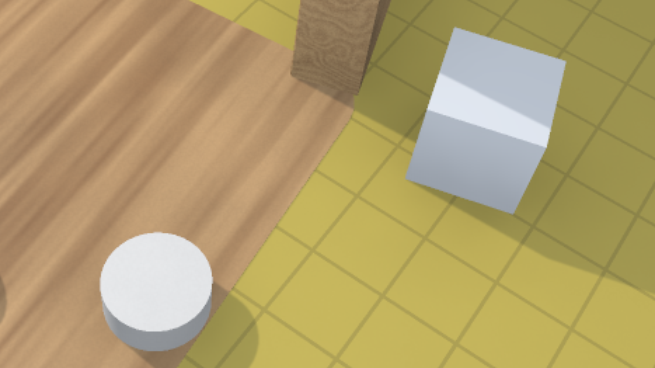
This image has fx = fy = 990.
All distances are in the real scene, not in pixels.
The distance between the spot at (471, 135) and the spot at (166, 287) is 8.9 cm.
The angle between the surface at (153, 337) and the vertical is 1°.
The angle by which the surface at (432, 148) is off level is 90°.
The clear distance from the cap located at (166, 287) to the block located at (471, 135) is 6.6 cm.
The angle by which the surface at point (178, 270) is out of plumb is 90°.
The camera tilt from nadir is 35°.
